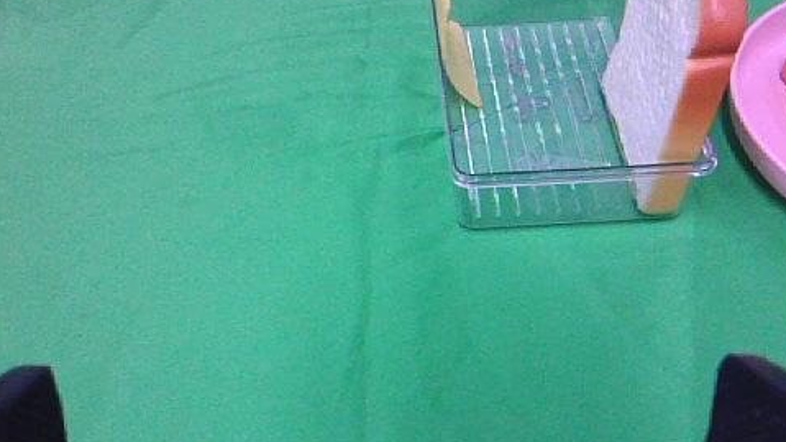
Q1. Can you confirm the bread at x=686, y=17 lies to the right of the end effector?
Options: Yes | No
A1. Yes

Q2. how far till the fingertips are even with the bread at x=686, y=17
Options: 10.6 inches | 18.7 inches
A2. 10.6 inches

